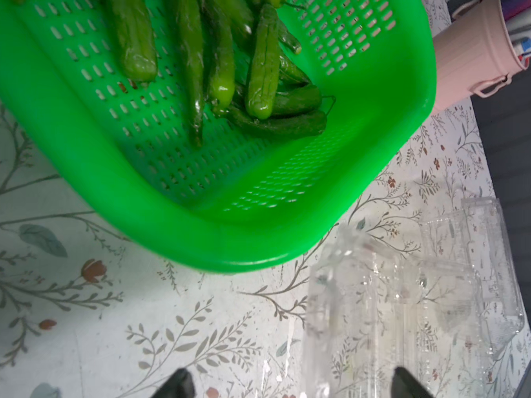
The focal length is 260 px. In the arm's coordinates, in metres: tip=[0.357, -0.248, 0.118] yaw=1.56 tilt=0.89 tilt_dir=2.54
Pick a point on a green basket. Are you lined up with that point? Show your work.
Green basket: pixel (267, 188)
Where the gripper would land if lowered vertically: (203, 342)
Error right in the image ≈ 0.024 m
Error up in the image ≈ 0.094 m
Image right, in the arm's axes = (cos(yaw), sin(yaw)) = (cos(1.56), sin(1.56)) = (0.011, 1.000)
Image up, in the arm's axes = (-sin(yaw), cos(yaw)) = (-1.000, 0.011)
Move = error right × image right + error up × image up = 0.024 × (0.011, 1.000) + 0.094 × (-1.000, 0.011) = (-0.094, 0.025) m
New position = tip + move = (0.357, -0.248) + (-0.094, 0.025) = (0.263, -0.223) m
Length of the move = √((-0.094)² + 0.025²) = 0.097 m
Lined up (within 0.02 m)? 0.097 ≥ 0.02, so no
